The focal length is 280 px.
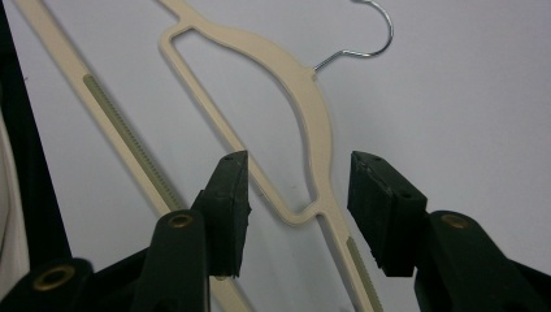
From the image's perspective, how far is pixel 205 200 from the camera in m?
0.07

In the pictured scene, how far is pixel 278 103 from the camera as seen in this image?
7.67 inches

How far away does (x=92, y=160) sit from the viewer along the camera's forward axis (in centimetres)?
17.8

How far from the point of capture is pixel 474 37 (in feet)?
0.72

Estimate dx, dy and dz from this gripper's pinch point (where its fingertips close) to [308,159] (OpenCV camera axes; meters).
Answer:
(0.014, -0.004, 0.077)

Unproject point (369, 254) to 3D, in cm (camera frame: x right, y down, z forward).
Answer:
(6.1, 6.4, 18.2)

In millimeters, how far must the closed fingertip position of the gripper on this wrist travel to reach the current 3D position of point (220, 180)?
39

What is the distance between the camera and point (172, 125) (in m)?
0.19

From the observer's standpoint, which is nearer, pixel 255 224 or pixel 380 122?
pixel 255 224

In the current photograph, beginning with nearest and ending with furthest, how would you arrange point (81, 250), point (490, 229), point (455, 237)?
point (455, 237) < point (81, 250) < point (490, 229)

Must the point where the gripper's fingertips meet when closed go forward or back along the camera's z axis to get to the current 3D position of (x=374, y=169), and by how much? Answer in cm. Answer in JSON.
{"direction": "back", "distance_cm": 2.7}

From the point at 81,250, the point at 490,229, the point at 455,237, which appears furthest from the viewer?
the point at 490,229

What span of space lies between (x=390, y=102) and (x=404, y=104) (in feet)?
0.04

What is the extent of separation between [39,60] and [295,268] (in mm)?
215

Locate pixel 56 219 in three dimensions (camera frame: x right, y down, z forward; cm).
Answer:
(-13.6, 4.0, 17.4)

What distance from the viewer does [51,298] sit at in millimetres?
51

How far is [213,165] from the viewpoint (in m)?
0.18

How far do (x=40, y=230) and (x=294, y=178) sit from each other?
0.16 metres

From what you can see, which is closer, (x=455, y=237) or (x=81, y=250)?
(x=455, y=237)

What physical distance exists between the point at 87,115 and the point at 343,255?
0.19 m

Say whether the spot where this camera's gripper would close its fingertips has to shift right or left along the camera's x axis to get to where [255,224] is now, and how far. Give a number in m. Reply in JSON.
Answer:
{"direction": "left", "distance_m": 0.021}

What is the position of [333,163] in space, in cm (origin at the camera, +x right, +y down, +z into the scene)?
(3.9, 0.5, 19.0)

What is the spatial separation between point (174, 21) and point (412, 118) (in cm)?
18.3

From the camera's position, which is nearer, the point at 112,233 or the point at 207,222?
the point at 207,222

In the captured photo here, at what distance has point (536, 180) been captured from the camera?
0.20m

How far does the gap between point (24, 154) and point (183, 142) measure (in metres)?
0.10

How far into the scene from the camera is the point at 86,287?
0.06m
